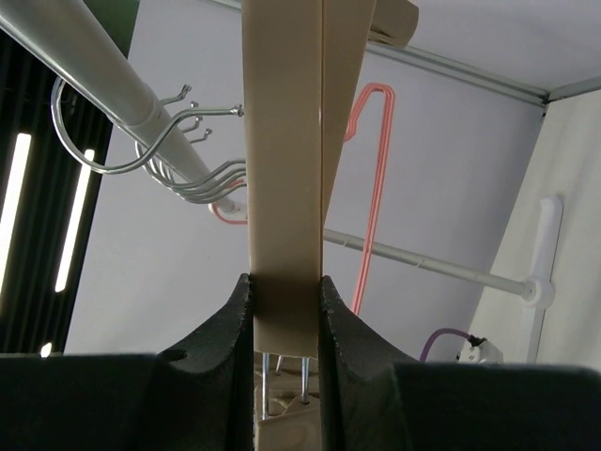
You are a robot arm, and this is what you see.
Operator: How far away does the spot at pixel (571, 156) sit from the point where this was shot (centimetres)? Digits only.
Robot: 69.8
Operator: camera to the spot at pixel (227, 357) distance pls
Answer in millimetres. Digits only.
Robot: 69
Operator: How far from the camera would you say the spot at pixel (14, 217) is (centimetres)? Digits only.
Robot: 223.2
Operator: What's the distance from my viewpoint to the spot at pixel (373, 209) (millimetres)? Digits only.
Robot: 511
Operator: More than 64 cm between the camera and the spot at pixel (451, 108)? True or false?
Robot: true
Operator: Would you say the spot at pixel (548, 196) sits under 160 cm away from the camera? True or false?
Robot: true
